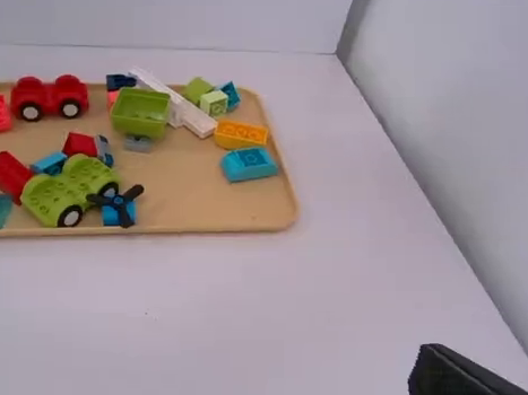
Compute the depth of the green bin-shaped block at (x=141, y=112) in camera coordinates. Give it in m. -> 0.549m.
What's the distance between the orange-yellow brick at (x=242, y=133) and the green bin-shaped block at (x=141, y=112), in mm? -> 127mm.
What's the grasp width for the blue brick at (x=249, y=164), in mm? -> 41mm.
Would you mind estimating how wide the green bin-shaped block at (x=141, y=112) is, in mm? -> 70mm.
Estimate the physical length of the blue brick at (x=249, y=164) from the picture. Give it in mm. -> 62mm.
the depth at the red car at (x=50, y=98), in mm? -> 559mm.
